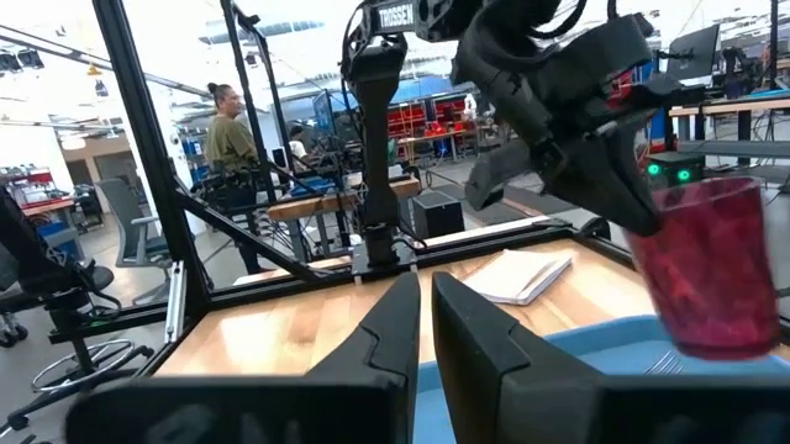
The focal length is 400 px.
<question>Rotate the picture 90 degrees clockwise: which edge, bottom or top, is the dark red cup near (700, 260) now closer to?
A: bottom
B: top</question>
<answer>A</answer>
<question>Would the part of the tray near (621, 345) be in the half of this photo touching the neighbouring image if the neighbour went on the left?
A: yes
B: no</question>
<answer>B</answer>
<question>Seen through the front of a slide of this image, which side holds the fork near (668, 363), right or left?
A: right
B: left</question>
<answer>A</answer>
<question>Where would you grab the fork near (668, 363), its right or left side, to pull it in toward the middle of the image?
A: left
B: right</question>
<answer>A</answer>
